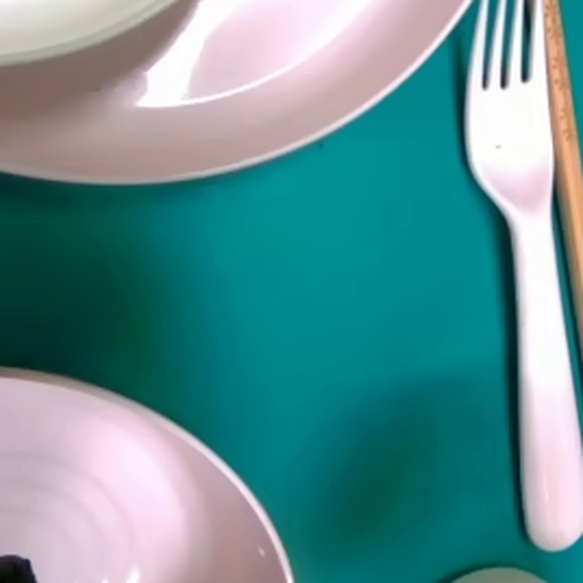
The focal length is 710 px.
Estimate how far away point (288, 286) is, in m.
0.18
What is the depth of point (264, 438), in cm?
18.5
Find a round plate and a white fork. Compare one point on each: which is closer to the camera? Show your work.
Round plate: pixel (251, 70), depth ≈ 15.8 cm
White fork: pixel (505, 101), depth ≈ 18.3 cm
Compare the depths: 15.8 < 18.3
Closer to the camera: round plate
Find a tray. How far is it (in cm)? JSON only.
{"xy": [275, 296], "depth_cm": 17.9}
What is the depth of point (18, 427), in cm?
16.0
